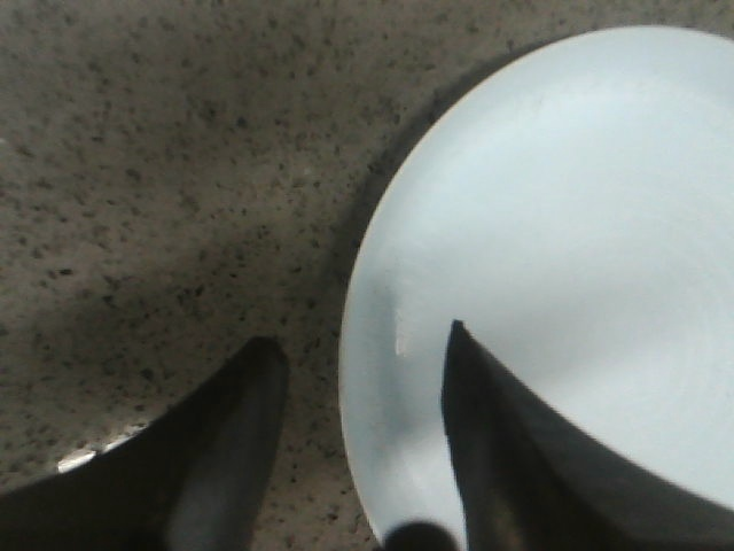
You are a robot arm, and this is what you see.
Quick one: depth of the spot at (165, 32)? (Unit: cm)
15.1 cm
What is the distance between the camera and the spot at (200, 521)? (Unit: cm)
7.8 cm
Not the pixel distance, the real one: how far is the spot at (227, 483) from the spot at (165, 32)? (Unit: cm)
11.8 cm
